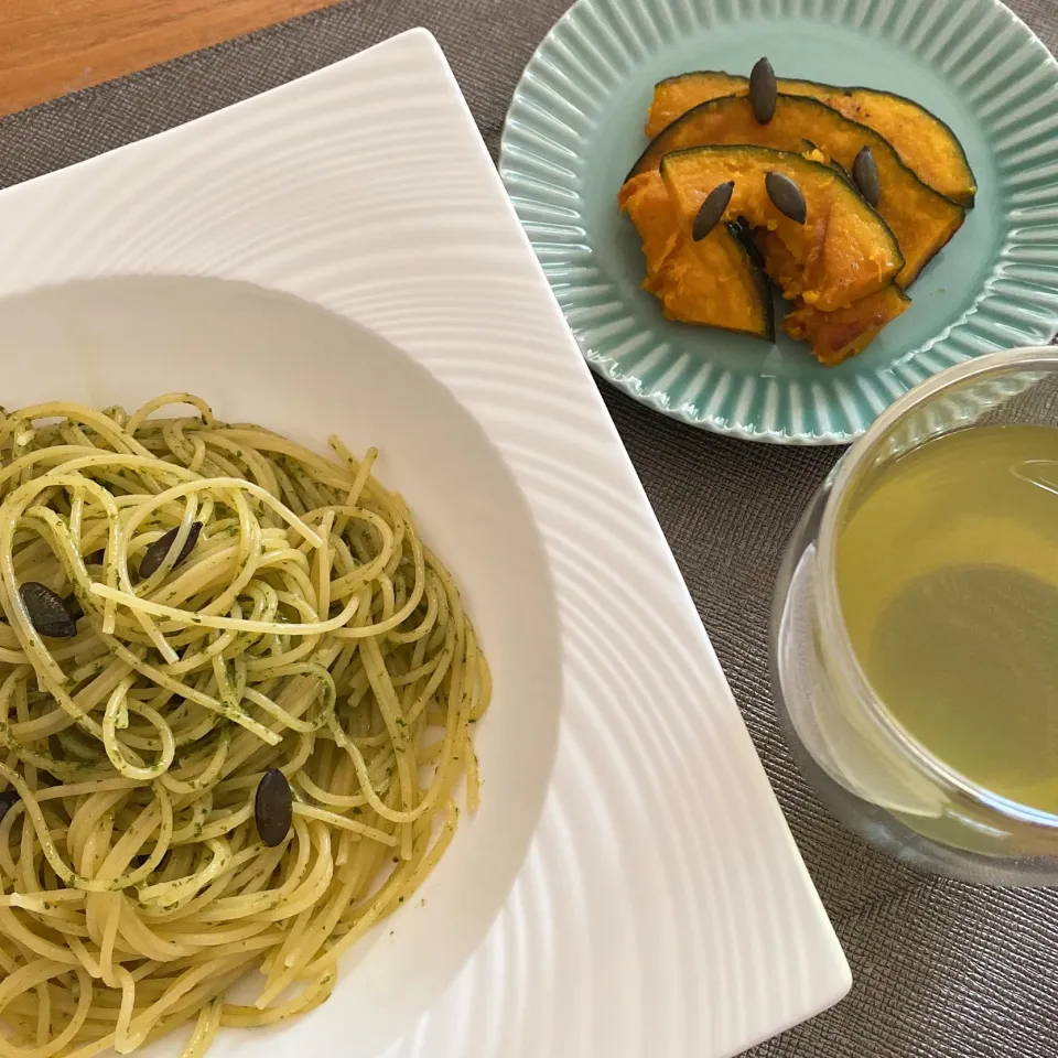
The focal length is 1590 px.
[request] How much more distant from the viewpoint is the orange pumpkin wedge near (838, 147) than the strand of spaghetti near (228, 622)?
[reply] 2.6 inches
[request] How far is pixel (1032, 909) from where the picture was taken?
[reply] 13.5 inches
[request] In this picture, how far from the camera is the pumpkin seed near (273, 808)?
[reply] 12.0 inches
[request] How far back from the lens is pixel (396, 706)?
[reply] 12.7 inches
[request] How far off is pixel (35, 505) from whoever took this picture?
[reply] 12.4 inches
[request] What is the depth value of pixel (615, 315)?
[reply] 14.7 inches
